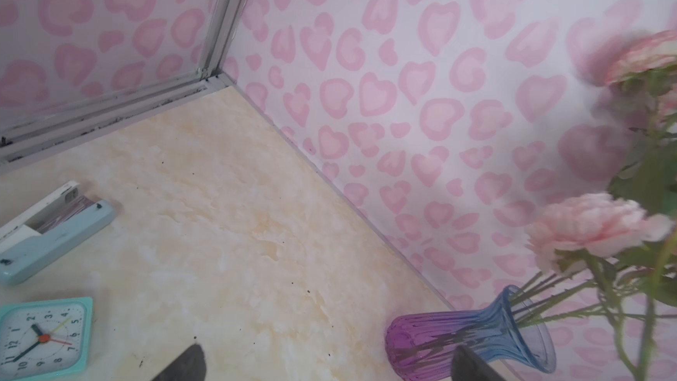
The straight-line distance between the gripper tips and the purple-blue vase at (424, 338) is 15.4 in.
Considering the pale blue stapler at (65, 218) and the flower at (597, 223), the one nearest the gripper tips turns out to be the flower.
Moving straight along its axis, the tool tip reaches the level of the teal square clock after 3.5 in.
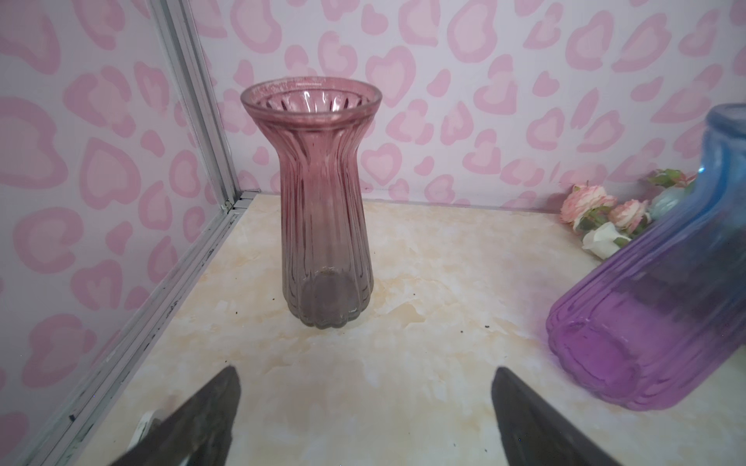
The straight-line distance between the gripper tips and the vase at (312, 138) is 5.2 in.
